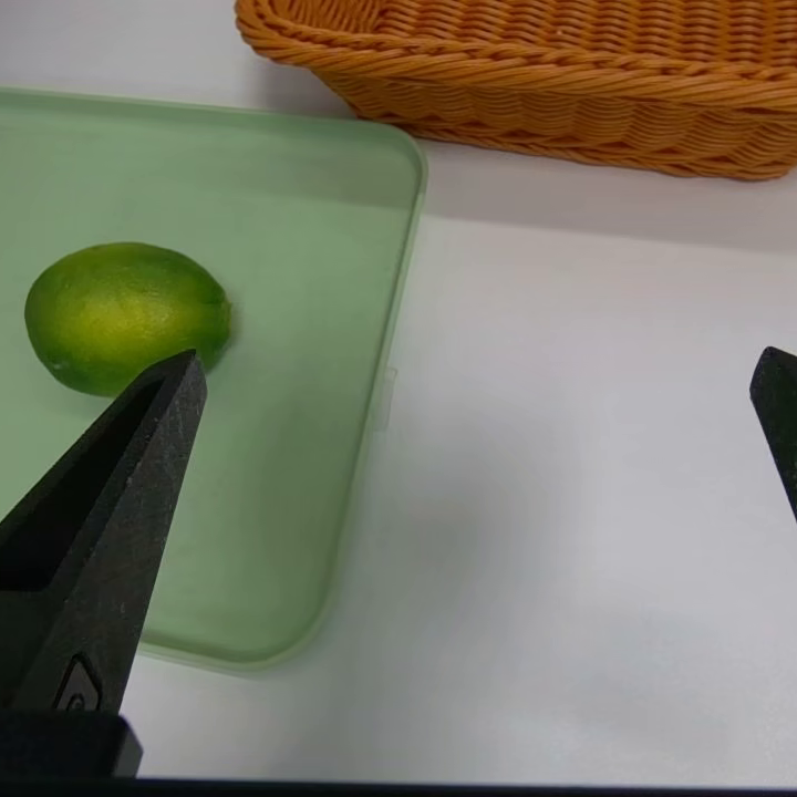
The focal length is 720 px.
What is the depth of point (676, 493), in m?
0.298
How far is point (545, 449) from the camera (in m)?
0.310
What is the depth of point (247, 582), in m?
0.297
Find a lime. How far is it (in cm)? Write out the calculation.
Position in the image: (125, 302)
Opposite edges: (31, 340), (220, 287)
Size in the image = √((220 − 31)² + (340 − 287)²) = 196 px
True size ≈ 7.8 cm
Depth = focal length × true size / size in the image = 720 × 7.8 / 196 = 28.7 cm
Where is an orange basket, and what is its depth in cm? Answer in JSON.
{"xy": [681, 86], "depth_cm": 26.9}
